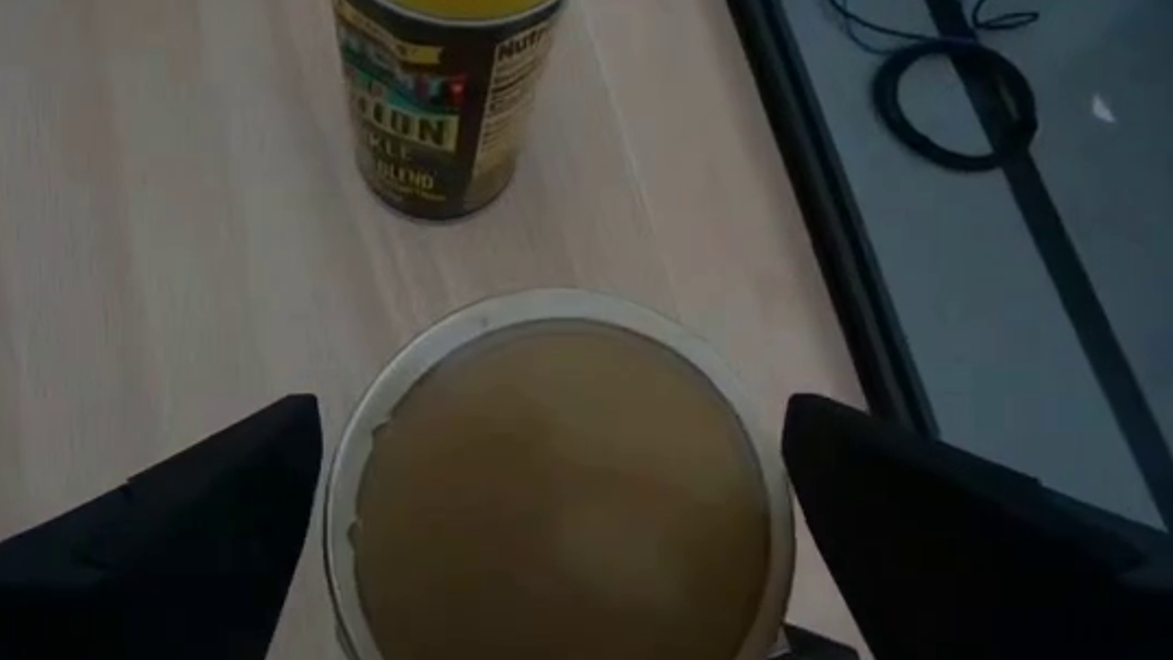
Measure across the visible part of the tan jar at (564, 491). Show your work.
Physical size ~ 6.2 cm
Opposite edges: (326, 491), (787, 491)
Size in the image = 787 - 326 = 461 px
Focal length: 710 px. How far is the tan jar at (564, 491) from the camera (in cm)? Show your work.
Distance from the camera = focal length * physical size / size in the image = 710 * 6.2 / 461 = 9.5 cm
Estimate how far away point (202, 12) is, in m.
0.23
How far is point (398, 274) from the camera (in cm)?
21.0
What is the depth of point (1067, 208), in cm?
129.9
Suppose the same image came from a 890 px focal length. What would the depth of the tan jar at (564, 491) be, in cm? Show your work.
Distance from the camera = focal length * physical size / size in the image = 890 * 6.2 / 461 = 12.0 cm
